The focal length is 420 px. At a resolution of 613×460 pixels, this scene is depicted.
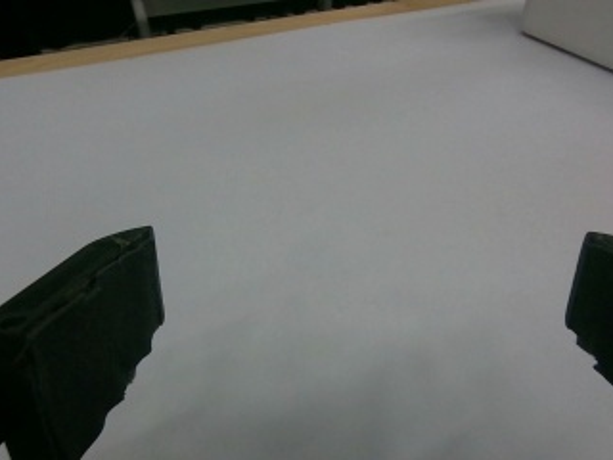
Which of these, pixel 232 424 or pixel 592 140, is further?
pixel 592 140

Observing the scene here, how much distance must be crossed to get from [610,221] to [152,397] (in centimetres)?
24.6

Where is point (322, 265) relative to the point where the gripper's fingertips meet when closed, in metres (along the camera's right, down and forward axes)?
(-0.007, 0.010, 0.088)

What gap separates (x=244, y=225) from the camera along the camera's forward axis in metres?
0.221

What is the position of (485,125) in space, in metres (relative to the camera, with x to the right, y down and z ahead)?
(0.130, -0.076, 0.295)

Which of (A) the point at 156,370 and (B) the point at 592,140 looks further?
(B) the point at 592,140

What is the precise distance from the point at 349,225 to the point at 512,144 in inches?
5.60

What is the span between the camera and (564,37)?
0.385 metres

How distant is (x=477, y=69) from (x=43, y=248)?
13.94 inches

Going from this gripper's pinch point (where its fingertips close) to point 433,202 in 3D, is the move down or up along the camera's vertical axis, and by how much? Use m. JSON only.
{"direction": "up", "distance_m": 0.023}

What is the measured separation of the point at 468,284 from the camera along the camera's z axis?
0.192m

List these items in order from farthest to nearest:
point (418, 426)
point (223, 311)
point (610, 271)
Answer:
point (223, 311), point (418, 426), point (610, 271)

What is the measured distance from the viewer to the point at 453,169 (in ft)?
0.839

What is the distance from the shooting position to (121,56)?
0.414 meters

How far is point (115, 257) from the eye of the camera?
0.079 m

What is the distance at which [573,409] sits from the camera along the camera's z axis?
0.151 meters

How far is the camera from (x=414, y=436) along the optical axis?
145mm

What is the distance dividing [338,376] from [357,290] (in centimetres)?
4.3

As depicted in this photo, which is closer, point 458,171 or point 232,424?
point 232,424

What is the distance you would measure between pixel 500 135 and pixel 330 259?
17.0 centimetres

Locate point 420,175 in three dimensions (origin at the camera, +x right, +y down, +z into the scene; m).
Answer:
(0.070, -0.033, 0.251)

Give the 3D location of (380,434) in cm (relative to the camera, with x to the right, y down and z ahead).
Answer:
(2.6, 7.2, 14.6)

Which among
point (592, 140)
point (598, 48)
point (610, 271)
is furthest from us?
point (598, 48)

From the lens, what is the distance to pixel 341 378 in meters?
0.160

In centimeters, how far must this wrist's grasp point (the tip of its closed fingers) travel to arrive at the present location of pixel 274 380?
7.4

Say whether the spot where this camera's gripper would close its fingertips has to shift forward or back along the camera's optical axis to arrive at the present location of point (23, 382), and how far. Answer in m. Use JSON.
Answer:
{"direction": "back", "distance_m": 0.053}

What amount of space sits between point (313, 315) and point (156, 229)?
0.097 m
